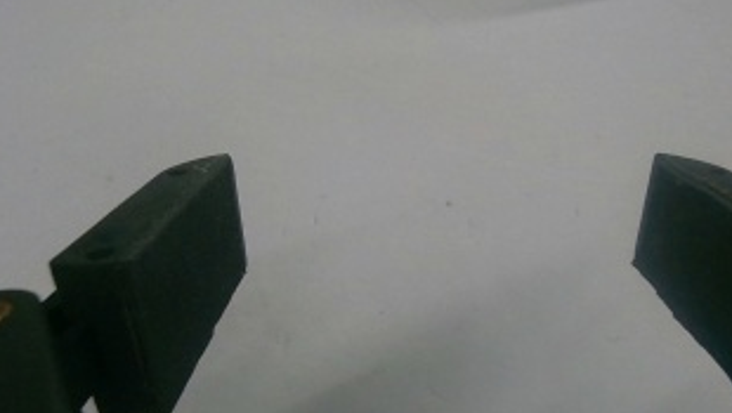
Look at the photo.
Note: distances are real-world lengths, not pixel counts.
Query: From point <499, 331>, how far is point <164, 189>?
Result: 9.0cm
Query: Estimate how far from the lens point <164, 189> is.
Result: 8.8cm
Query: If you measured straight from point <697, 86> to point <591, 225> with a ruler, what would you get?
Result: 11.5cm
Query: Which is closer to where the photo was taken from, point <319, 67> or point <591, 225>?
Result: Point <591, 225>
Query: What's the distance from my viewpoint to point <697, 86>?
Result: 21.9cm
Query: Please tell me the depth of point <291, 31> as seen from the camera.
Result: 22.9cm
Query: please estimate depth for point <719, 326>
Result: 7.6cm
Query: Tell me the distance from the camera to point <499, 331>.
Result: 13.3cm
